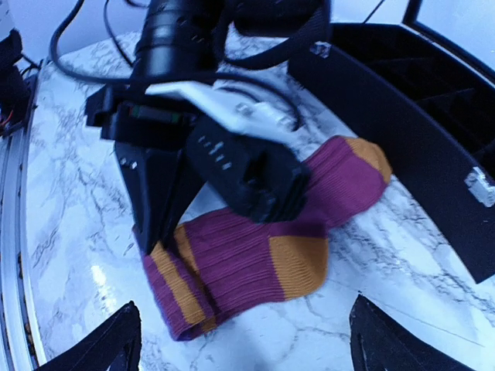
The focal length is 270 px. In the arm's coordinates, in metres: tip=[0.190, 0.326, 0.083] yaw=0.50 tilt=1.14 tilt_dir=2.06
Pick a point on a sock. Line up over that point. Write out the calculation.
Sock: pixel (234, 264)
Where the gripper would land: (241, 339)
Offset right in the picture: about -0.004 m
Offset up in the picture: about 0.051 m
Picture right, in the arm's axes = (cos(yaw), sin(yaw)) = (cos(0.50), sin(0.50)) = (0.878, 0.479)
Picture up, in the arm's axes = (-sin(yaw), cos(yaw)) = (-0.479, 0.878)
Move = offset right * picture right + offset up * picture up = -0.004 * (0.878, 0.479) + 0.051 * (-0.479, 0.878) = (-0.028, 0.043) m
New position = tip + move = (0.190, 0.326) + (-0.028, 0.043) = (0.162, 0.369) m
Length of the move = sqrt((-0.028)^2 + 0.043^2) = 0.051 m
Lined up before moving (within 0.02 m)? 0.051 >= 0.02, so no
